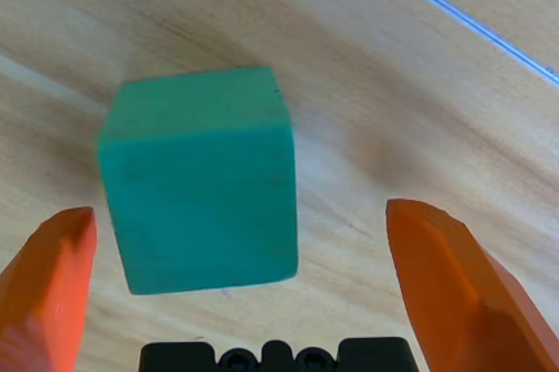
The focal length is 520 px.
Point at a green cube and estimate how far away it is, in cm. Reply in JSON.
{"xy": [200, 178], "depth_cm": 10.6}
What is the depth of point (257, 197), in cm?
10.8
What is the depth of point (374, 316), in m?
0.182
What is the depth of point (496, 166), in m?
0.151
